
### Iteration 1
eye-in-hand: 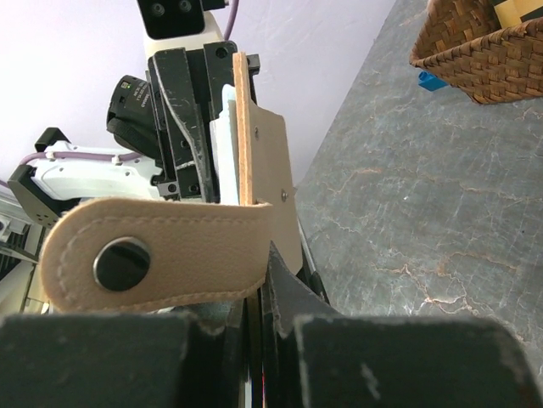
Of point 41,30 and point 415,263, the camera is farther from point 41,30.
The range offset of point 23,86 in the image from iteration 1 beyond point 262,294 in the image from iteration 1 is 63.4 centimetres.

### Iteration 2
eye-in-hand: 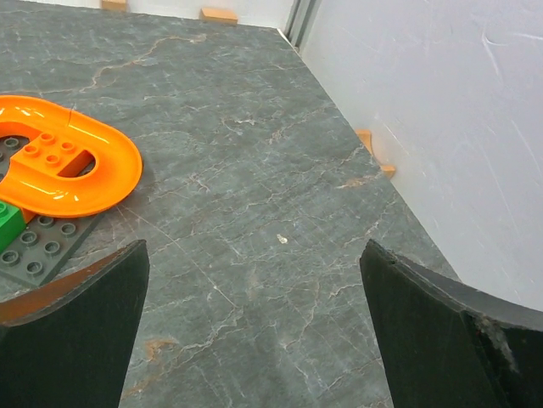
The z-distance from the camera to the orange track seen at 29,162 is 23.5 centimetres.
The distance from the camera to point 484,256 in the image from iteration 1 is 27.1 centimetres.
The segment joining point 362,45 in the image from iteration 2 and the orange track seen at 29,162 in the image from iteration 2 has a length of 39.3 centimetres.
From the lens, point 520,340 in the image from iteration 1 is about 22.3 centimetres away.
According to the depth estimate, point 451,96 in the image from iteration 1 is 38.7 centimetres from the camera.
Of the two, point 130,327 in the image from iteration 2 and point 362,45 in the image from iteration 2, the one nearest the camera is point 130,327 in the image from iteration 2.
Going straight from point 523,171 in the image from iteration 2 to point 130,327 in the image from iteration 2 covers 31.9 centimetres.
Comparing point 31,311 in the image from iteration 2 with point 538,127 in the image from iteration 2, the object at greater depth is point 538,127 in the image from iteration 2.
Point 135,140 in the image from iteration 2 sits 31.9 centimetres from the camera.
